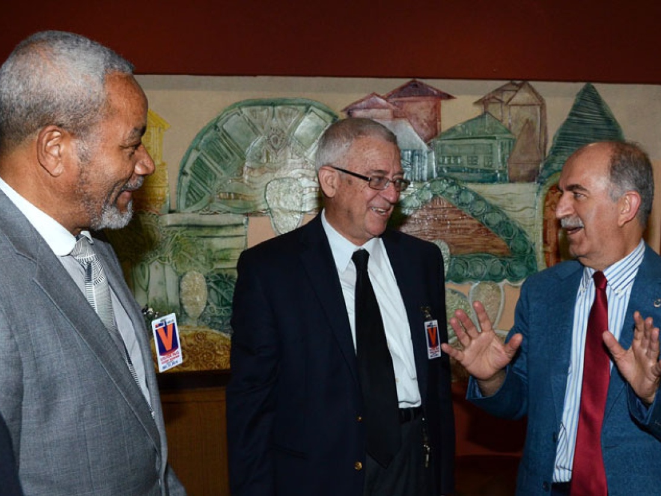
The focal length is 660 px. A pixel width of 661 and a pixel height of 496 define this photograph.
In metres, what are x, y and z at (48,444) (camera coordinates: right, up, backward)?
(-0.58, -0.40, -1.36)

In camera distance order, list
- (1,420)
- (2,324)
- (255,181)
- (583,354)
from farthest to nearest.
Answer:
(255,181) → (583,354) → (2,324) → (1,420)

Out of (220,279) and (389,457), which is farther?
(220,279)

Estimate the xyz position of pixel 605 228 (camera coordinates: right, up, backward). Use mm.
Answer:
(964, 67, -2303)

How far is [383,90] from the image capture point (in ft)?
14.0

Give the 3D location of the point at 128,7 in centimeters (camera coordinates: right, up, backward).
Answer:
(-121, 143, -394)

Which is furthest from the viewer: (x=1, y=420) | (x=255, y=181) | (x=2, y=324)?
(x=255, y=181)

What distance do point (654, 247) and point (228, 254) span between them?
9.50 ft

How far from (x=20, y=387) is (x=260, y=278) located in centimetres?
126

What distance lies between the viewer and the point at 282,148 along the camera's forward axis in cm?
420

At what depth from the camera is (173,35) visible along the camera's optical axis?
4.00 m

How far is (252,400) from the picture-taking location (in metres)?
2.41

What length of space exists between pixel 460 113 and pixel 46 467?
3560 mm

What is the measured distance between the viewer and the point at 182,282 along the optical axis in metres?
4.16

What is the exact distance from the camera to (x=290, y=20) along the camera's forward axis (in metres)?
4.10

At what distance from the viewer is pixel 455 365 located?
4.37 m

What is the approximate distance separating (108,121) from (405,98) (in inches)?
118

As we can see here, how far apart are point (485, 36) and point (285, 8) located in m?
1.31

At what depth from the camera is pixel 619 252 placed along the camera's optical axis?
2.31 metres

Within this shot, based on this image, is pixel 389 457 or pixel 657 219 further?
pixel 657 219

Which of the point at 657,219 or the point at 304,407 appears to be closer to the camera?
the point at 304,407

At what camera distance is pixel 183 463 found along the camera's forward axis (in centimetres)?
426

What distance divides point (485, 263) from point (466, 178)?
0.59m
